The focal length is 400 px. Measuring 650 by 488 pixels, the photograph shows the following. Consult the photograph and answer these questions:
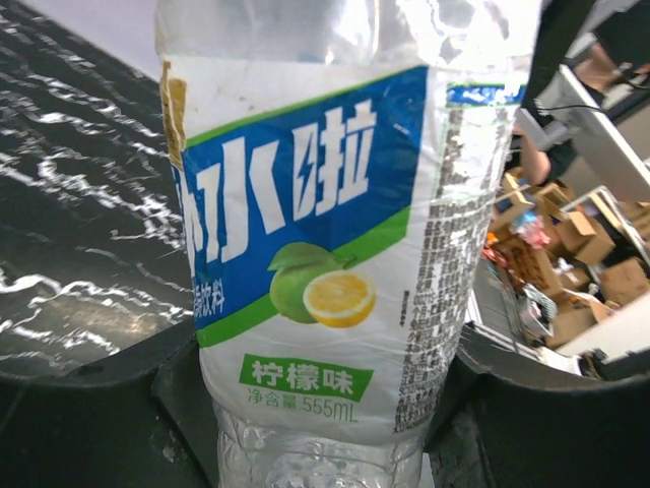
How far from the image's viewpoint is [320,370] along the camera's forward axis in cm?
7.4

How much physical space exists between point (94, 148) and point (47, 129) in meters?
0.052

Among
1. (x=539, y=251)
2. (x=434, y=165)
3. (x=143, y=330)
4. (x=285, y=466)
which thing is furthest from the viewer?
(x=539, y=251)

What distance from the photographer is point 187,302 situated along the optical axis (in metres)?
0.462

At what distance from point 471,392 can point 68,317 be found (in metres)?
0.403

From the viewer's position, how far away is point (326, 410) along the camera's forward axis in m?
0.078

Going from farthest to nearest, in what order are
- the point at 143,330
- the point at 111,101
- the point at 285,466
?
the point at 111,101 → the point at 143,330 → the point at 285,466

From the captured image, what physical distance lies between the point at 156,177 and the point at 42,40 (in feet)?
0.785

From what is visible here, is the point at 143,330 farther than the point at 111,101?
No

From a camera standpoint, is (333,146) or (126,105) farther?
(126,105)

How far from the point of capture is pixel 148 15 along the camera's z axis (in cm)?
62.8

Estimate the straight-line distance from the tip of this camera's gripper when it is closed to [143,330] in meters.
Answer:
0.331

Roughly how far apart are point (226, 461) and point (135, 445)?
0.030m

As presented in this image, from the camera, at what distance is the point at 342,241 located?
6.4 cm

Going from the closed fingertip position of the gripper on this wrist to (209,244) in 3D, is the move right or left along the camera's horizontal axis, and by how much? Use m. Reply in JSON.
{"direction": "left", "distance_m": 0.019}

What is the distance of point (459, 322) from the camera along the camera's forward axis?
2.99 inches

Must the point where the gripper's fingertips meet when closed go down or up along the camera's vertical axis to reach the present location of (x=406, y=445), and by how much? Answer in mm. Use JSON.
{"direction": "down", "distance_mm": 22}

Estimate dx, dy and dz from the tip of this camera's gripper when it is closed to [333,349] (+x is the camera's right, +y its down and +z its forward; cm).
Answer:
(0.3, -0.1, -7.8)

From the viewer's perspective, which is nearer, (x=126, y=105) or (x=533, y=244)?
(x=126, y=105)

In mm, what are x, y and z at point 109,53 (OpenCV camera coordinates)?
(-328, -293, 592)

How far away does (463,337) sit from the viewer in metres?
0.098

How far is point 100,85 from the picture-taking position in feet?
1.794

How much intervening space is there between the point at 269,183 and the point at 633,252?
13.499 feet

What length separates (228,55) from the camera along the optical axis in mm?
58

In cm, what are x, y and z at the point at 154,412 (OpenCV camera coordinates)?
(-3.2, 3.1, 7.4)

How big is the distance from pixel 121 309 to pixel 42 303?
0.226 ft

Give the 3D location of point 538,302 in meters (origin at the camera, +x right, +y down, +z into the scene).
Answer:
(1.685, 0.434, 3.122)
